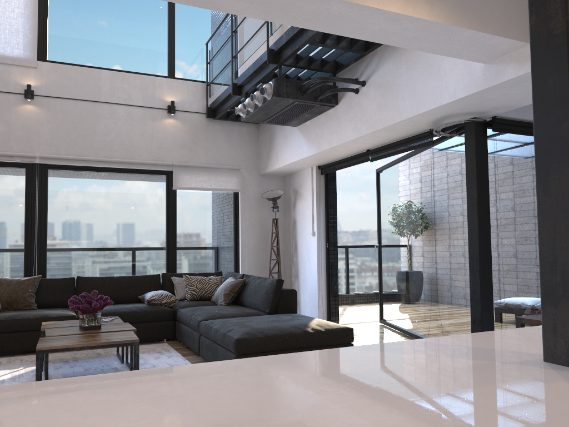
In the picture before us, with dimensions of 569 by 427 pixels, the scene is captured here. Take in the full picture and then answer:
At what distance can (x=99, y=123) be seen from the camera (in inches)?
246

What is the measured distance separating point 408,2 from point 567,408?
7.80 feet

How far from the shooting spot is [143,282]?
589 centimetres

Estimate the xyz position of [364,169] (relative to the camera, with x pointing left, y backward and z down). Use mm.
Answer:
(-7275, -44643, -4639)

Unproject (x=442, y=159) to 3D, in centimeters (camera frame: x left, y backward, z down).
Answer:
(-152, -475, -60)

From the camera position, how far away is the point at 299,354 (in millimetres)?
1245

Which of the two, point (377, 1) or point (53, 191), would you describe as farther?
point (53, 191)

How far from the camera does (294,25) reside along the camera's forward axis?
9.05 feet

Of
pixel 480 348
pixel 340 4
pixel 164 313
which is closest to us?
pixel 480 348

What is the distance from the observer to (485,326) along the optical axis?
402 centimetres

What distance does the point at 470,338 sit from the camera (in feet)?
4.73

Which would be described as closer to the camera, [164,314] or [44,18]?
[164,314]

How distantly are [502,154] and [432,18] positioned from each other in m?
1.97

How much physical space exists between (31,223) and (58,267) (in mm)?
607

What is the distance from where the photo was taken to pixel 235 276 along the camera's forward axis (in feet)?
19.2

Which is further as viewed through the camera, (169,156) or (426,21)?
(169,156)

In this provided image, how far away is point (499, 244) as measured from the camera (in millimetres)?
4198

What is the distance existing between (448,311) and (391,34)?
2.76m

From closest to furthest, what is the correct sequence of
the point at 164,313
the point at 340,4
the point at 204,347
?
the point at 340,4, the point at 204,347, the point at 164,313

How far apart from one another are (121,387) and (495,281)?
3821 millimetres

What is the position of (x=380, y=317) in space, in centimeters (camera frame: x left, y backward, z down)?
(-127, -650, 127)

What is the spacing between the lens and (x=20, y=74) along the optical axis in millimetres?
5914

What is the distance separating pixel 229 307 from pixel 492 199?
8.97 ft
